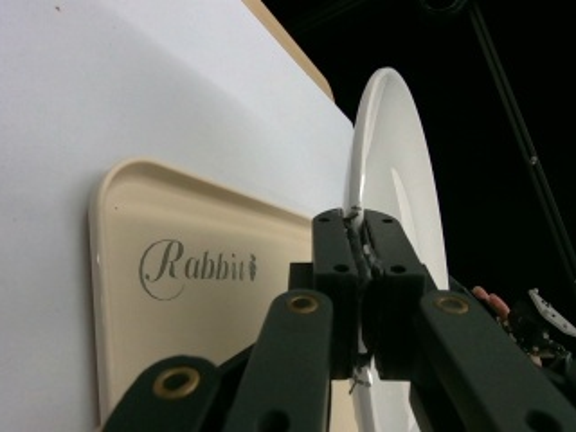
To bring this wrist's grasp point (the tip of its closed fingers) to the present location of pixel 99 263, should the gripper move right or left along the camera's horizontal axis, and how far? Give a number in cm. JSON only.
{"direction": "left", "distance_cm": 9.4}

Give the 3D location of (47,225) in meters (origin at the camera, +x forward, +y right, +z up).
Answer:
(0.158, -0.092, -0.004)

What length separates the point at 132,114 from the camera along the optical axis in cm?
21.7

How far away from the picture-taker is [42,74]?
17.5 cm

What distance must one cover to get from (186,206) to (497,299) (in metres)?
0.420

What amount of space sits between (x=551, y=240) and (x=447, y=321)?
134.1 cm

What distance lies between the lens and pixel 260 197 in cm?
29.4

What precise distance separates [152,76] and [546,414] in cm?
25.2

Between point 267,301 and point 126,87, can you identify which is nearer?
point 126,87

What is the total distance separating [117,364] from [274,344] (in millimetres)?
130

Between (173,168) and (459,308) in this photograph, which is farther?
(173,168)

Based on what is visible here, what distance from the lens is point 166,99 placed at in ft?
0.816

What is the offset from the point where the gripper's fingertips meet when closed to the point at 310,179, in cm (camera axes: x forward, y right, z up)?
(32.7, 0.7, 4.9)

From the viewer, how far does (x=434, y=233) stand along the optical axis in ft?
0.834

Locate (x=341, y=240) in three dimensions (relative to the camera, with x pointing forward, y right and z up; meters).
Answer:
(0.098, 0.014, -0.006)

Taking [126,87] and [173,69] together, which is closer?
[126,87]

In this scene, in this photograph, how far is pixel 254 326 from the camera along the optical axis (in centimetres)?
25.9

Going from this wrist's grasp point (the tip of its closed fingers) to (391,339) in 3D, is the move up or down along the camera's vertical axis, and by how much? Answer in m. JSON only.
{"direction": "down", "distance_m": 0.019}

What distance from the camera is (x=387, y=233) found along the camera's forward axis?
0.104 m

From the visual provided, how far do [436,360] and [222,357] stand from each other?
18.2 centimetres

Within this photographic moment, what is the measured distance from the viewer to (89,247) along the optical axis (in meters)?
0.171

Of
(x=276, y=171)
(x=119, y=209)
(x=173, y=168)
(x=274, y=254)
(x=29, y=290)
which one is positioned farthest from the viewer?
(x=276, y=171)

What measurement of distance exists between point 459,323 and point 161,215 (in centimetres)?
17.8

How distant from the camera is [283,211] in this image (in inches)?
12.91

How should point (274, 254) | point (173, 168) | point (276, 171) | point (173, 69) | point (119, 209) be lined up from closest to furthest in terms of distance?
point (119, 209) → point (173, 168) → point (173, 69) → point (274, 254) → point (276, 171)

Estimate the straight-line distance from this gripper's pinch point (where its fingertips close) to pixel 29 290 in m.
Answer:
0.117

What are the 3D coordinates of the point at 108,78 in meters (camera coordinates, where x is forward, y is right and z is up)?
(0.210, -0.092, 0.072)
